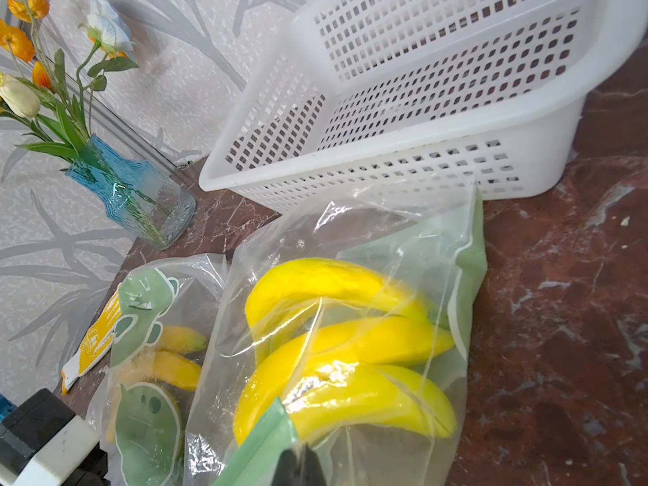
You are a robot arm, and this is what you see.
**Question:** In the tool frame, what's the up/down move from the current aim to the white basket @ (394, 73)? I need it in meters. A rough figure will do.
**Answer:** 0.12 up

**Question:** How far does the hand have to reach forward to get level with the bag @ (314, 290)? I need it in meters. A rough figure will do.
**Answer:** 0.14

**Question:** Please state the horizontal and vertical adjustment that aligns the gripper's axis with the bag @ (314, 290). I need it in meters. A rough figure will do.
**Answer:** 0.01 to the right, 0.02 down

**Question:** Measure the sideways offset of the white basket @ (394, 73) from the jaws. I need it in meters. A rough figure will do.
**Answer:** 0.12 to the right

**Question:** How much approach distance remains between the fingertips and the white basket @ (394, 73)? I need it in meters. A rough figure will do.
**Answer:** 0.39

